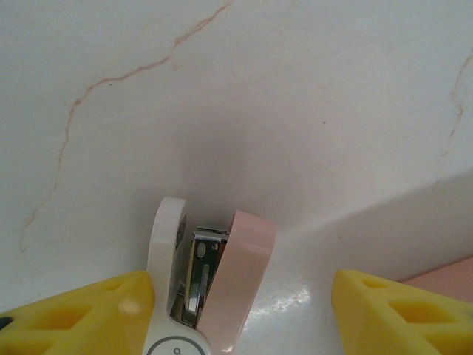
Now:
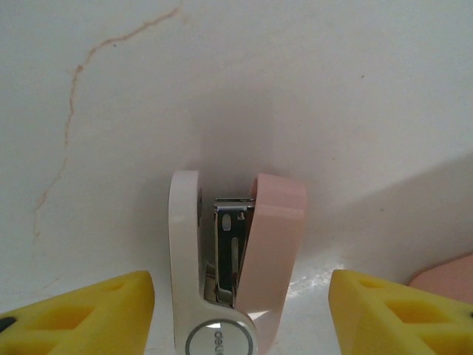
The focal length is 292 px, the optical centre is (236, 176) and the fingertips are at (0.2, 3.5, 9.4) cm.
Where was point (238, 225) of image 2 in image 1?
[211, 254]
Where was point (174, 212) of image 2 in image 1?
[156, 234]
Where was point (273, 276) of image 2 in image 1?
[233, 302]
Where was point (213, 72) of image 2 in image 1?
[198, 112]
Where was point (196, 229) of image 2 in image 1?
[173, 253]
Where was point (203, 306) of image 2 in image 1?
[168, 323]
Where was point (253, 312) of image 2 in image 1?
[211, 335]
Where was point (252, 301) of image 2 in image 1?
[212, 325]
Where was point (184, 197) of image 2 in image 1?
[167, 222]
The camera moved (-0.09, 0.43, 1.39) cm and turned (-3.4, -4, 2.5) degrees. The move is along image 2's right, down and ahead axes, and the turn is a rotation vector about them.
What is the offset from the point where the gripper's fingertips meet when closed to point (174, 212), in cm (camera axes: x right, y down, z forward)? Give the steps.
In image 1: (156, 234)
Lens distortion: small
Without the rotation = (156, 234) rotated by (3.4, 4, -2.5) degrees = (180, 218)
Parallax in x = 180 - 174 = 6 px, too small to triangulate
Depth ≈ 8.2 cm
Right of the camera = (x - centre x) · depth / focal length = (174 - 236) · 8.2 / 292 = -1.7 cm
Down from the camera = (y - centre y) · depth / focal length = (212 - 176) · 8.2 / 292 = 1.0 cm
From the fingertips = (right, down, depth) - fingertips = (-1.7, 1.0, 8.2) - (0.2, 3.5, 9.4) = (-1.9, -2.5, -1.2) cm
Is that point where the fingertips would close? no
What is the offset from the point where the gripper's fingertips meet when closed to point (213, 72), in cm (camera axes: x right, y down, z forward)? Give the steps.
In image 1: (198, 112)
Lens distortion: small
Without the rotation = (198, 112) rotated by (3.4, 4, -2.5) degrees = (215, 95)
Parallax in y = 95 - 72 = 23 px
Pixels from centre = 95 - 176 = -81 px
Depth = (focal length · move down - pixels from centre · move ahead) / parallax = (292 · 0.43 - (-81) · 1.39) / 23 = (125.56 - (-112.59)) / 23 = 238.15 / 23 = 10.4 cm
Right of the camera = (x - centre x) · depth / focal length = (213 - 236) · 10.4 / 292 = -0.8 cm
Down from the camera = (y - centre y) · depth / focal length = (72 - 176) · 10.4 / 292 = -3.7 cm
From the fingertips = (right, down, depth) - fingertips = (-0.8, -3.7, 10.4) - (0.2, 3.5, 9.4) = (-1.0, -7.2, 1.0) cm
Is that point where the fingertips would close? no
